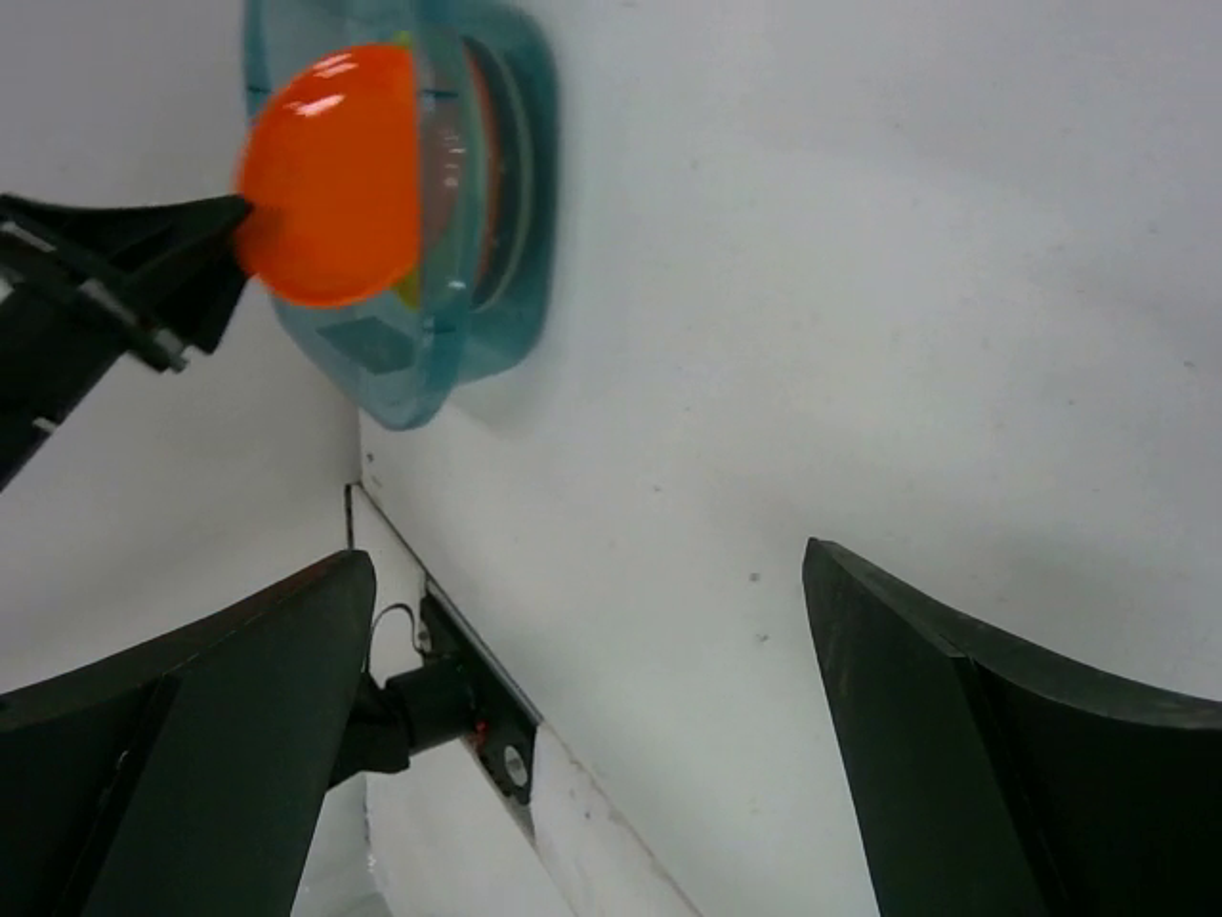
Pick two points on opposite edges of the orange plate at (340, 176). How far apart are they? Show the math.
Physical size ≈ 13.0 cm
Opposite edges: (329, 54), (329, 306)
Size in pixels = 306 - 54 = 252 px
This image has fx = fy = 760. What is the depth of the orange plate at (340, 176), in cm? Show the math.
Distance from the camera = focal length · physical size / size in pixels = 760 · 13.0 / 252 = 39.2 cm
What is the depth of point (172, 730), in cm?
8.2
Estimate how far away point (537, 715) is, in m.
0.524
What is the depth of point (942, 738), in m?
0.087
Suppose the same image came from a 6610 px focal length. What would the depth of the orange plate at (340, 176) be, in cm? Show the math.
Distance from the camera = focal length · physical size / size in pixels = 6610 · 13.0 / 252 = 341.0 cm
